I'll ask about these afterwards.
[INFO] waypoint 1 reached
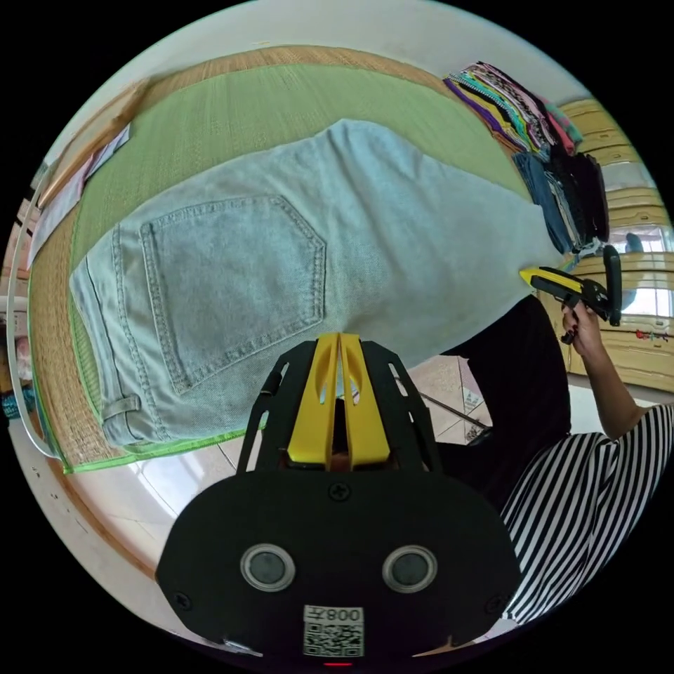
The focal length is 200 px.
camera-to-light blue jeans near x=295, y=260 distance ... 20.8 cm
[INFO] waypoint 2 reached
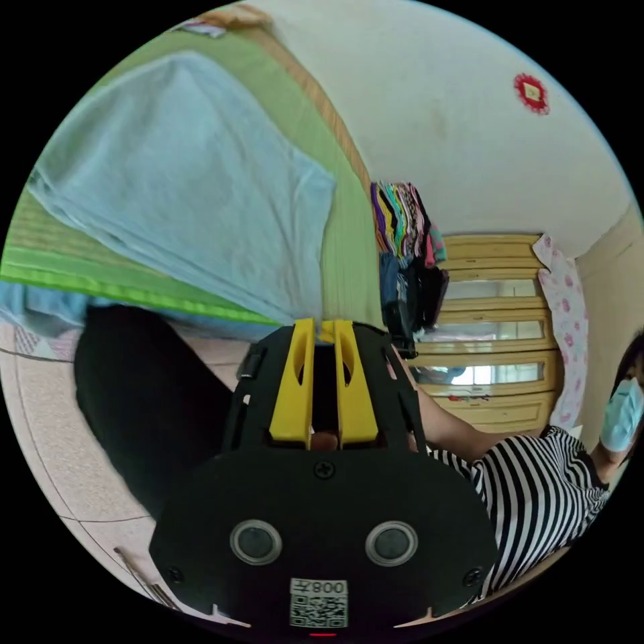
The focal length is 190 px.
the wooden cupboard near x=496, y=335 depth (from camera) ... 133.5 cm
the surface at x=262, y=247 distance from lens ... 24.5 cm
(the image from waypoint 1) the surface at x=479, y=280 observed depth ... 28.0 cm
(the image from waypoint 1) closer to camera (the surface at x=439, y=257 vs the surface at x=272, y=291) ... the surface at x=272, y=291
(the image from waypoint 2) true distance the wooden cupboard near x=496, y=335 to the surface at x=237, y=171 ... 207.8 cm
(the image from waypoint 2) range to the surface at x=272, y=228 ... 25.9 cm
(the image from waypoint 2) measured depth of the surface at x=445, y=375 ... 155.9 cm
